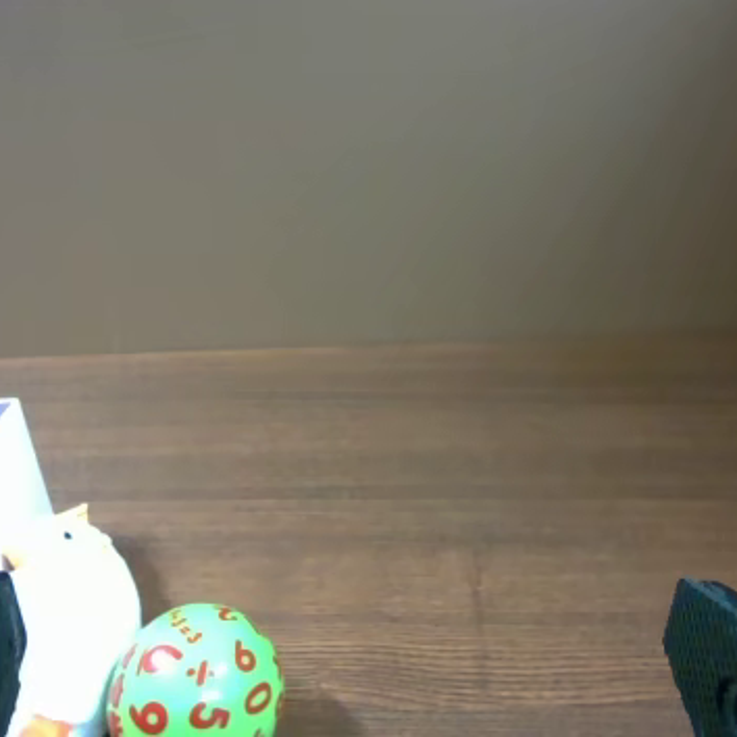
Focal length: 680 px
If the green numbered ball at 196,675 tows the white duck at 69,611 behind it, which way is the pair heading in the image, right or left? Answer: right
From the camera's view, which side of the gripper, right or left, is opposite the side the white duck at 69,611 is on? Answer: right
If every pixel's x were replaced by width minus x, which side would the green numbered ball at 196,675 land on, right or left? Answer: right
